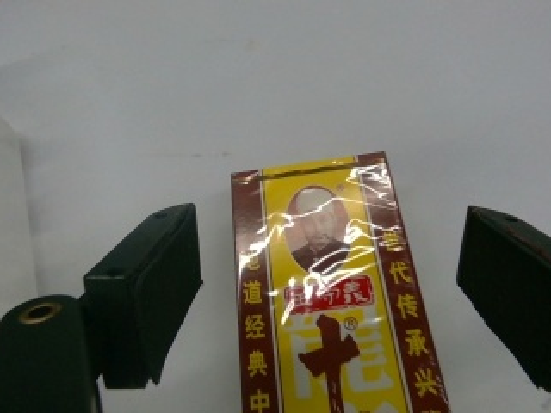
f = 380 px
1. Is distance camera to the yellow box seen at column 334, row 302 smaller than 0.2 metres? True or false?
true
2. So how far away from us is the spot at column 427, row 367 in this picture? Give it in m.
It's 0.106 metres away.
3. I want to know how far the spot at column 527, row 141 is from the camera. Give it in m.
Approximately 0.160 metres.
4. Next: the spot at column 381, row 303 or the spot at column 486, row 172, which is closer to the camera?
The spot at column 381, row 303 is in front.
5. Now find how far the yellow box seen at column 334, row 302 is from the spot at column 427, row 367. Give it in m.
That's roughly 0.033 metres.
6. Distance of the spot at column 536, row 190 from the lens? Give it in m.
I'd say 0.150 metres.
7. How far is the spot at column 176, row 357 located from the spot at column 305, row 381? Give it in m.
0.056 metres
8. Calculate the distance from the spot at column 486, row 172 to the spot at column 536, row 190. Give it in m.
The distance is about 0.021 metres.
